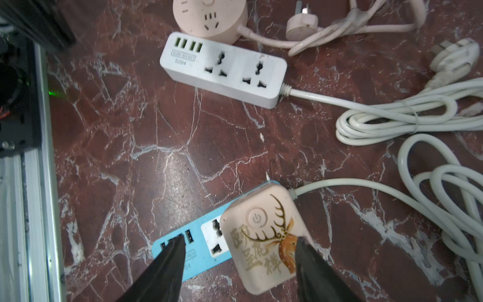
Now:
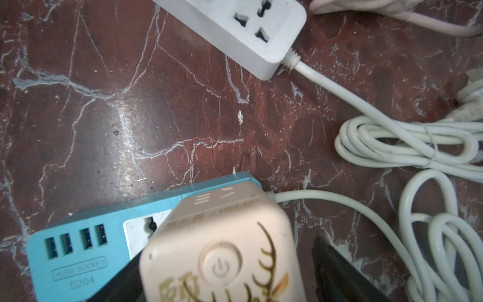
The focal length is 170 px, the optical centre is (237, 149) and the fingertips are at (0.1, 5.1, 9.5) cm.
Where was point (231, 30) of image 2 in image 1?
[242, 88]
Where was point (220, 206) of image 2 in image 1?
[252, 194]
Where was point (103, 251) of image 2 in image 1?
[192, 246]
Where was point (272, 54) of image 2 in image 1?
[271, 93]
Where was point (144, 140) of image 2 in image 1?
[204, 169]
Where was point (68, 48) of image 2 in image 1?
[153, 128]
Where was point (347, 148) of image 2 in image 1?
[346, 136]
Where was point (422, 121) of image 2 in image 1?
[408, 97]
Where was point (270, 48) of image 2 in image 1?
[268, 90]
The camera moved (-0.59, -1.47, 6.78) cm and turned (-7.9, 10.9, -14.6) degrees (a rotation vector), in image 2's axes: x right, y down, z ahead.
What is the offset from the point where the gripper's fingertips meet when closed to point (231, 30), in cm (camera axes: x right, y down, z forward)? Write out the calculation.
In image 1: (242, 88)
Lens distortion: small
Corrected for the turn = (242, 88) rotated by (7.9, -10.9, 14.6) degrees = (229, 59)
Shift in y = 59 - 30 = 29 px
Pixels from centre = 59 - 149 = -90 px
Depth = (focal length * move down - pixels from centre * move ahead) / shift = (170 * (-1.47) - (-90) * 6.78) / 29 = (-249.9 - (-610.2)) / 29 = 360.3 / 29 = 12.4 cm
Right of the camera: about -0.4 cm
Down from the camera: about -8.1 cm
Offset = (right, down, depth) - fingertips = (-0.4, -8.1, 12.4) - (0.1, 5.1, 9.5) = (-0.5, -13.2, 2.9) cm
Between the fingers? no
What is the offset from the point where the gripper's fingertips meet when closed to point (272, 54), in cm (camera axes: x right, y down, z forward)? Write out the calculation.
In image 1: (271, 93)
Lens distortion: small
Corrected for the turn = (271, 93) rotated by (7.9, -10.9, 14.6) degrees = (256, 75)
Shift in y = 75 - 54 = 21 px
Pixels from centre = 75 - 149 = -74 px
Depth = (focal length * move down - pixels from centre * move ahead) / shift = (170 * (-1.47) - (-74) * 6.78) / 21 = (-249.9 - (-501.72)) / 21 = 251.82 / 21 = 12.0 cm
Right of the camera: about 2.5 cm
Down from the camera: about -6.2 cm
Offset = (right, down, depth) - fingertips = (2.5, -6.2, 12.0) - (0.1, 5.1, 9.5) = (2.4, -11.3, 2.5) cm
Between the fingers? no
